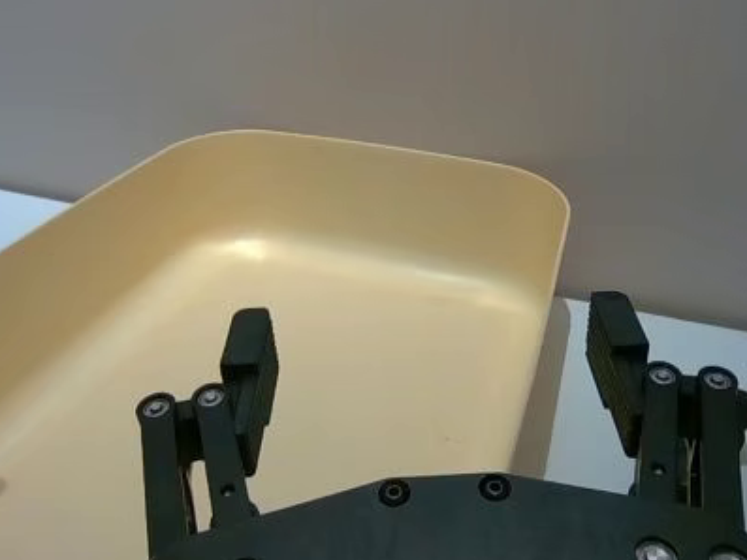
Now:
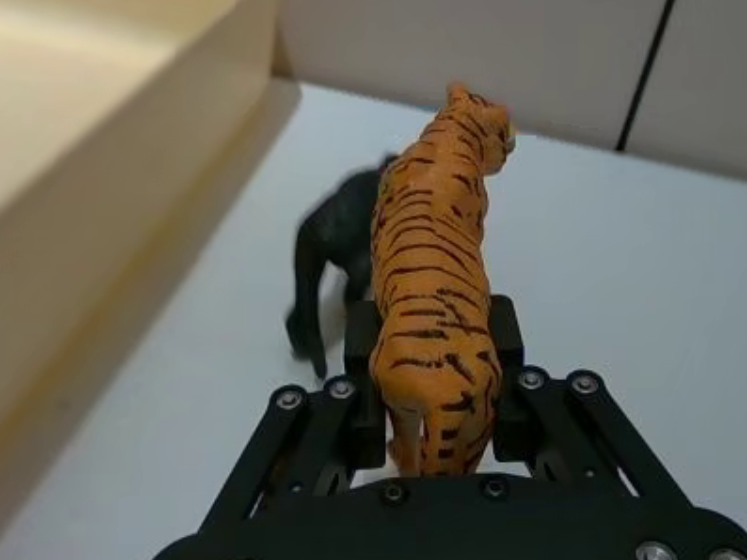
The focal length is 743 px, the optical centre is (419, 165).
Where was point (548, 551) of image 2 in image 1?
on the gripper
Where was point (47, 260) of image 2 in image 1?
hidden
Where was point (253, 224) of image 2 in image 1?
[573, 450]
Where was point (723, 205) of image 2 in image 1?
out of view
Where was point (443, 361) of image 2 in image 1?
out of view
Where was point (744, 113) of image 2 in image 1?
out of view
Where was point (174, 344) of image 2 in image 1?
out of view
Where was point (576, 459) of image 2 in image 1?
on the gripper
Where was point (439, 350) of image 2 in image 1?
out of view
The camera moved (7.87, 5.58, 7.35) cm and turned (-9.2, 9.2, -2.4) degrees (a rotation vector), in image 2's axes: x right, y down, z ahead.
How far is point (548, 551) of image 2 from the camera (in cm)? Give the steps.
In image 1: it moves with the camera, so can't triangulate
Estimated depth ≈ 10.2 cm
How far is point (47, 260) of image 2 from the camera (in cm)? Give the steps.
In image 1: hidden, so can't triangulate
Estimated depth ≈ 20.1 cm
